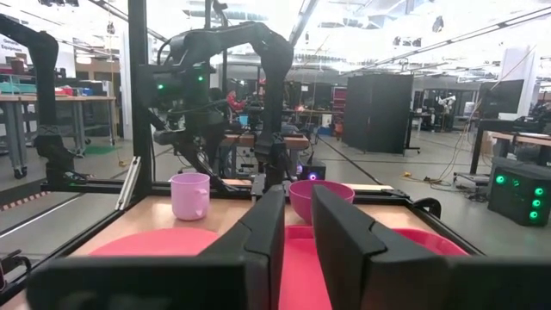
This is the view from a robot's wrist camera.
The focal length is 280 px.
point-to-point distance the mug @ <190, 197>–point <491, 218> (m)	4.0
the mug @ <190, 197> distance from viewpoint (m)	0.6
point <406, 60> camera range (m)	5.4
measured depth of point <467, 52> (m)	5.1
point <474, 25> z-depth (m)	4.9
